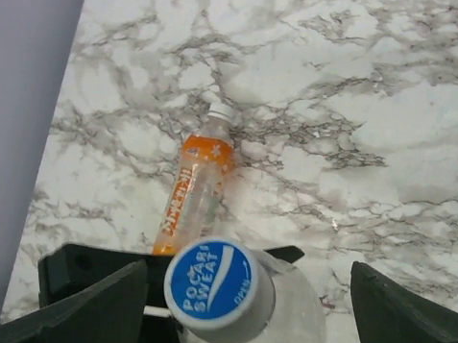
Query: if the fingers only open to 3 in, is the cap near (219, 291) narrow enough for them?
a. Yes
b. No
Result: a
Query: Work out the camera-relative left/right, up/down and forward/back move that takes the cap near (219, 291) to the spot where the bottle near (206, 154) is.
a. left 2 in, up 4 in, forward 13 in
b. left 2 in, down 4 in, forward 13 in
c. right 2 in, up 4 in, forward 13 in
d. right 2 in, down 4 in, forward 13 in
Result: a
